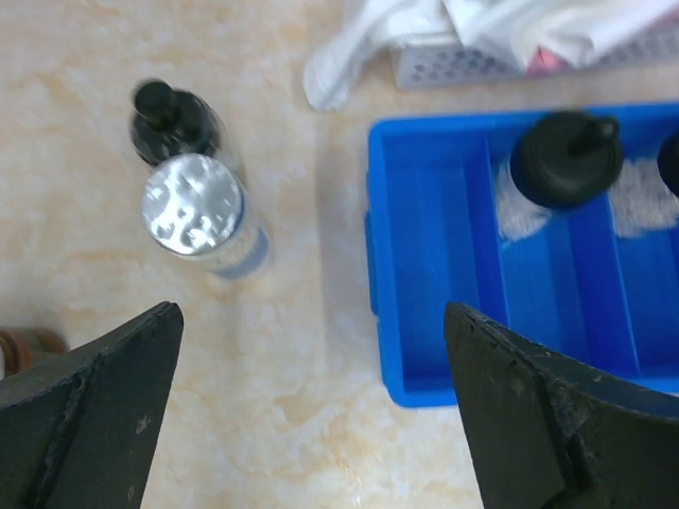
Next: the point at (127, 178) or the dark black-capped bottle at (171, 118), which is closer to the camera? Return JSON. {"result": "dark black-capped bottle at (171, 118)"}
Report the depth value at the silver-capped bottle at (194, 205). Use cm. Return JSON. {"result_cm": 24.6}
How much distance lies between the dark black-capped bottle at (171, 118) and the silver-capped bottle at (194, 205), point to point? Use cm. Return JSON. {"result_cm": 7.3}
